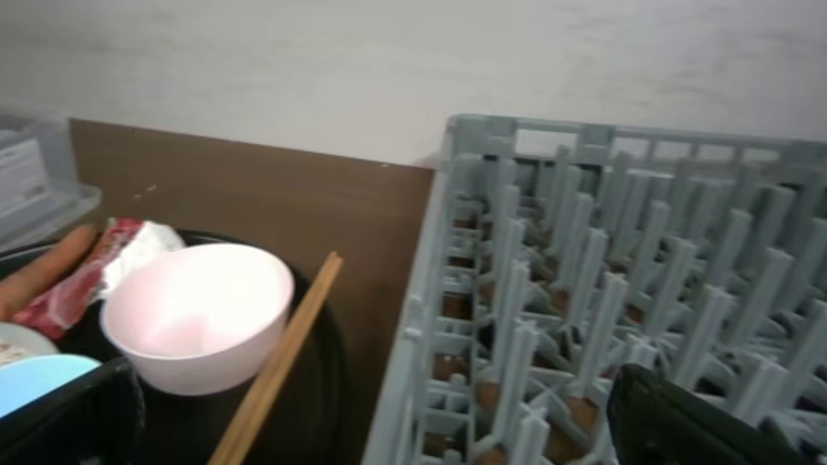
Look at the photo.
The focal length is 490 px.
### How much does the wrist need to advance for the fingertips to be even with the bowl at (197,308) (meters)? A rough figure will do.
0.23 meters.

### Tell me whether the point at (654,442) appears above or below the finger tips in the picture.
Below.

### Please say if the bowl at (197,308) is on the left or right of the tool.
Left.

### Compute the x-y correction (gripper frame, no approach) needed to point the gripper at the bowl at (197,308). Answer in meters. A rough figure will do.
Left: 0.13 meters / down: 0.15 meters.

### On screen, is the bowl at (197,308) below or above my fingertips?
Above.

